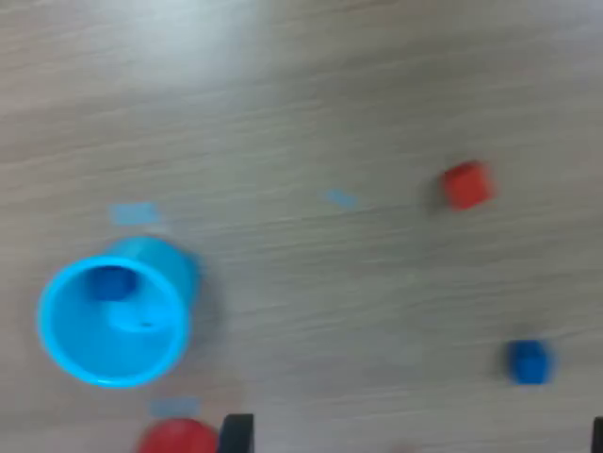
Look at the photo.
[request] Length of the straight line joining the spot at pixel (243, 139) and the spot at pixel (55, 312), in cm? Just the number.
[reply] 18.0
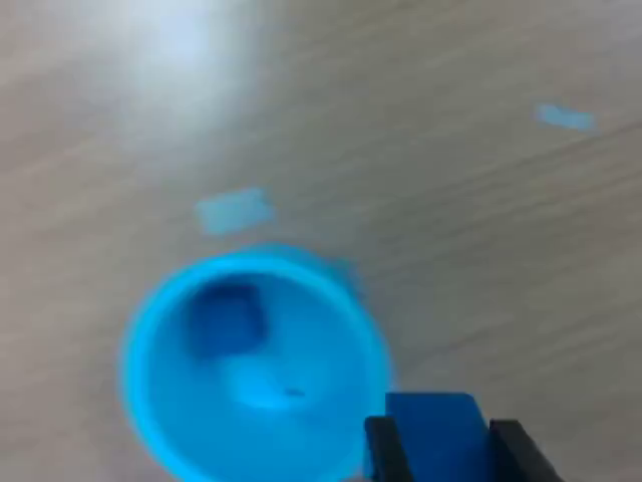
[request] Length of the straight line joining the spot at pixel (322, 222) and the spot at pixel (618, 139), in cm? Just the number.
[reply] 14.1
